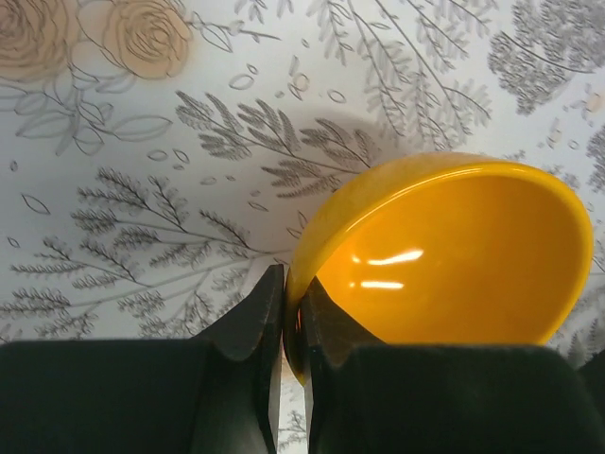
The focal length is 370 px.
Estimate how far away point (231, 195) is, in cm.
15.5
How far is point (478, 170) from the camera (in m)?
0.10
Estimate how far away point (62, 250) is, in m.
0.14
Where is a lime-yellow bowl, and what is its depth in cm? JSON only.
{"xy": [440, 248], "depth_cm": 15.4}
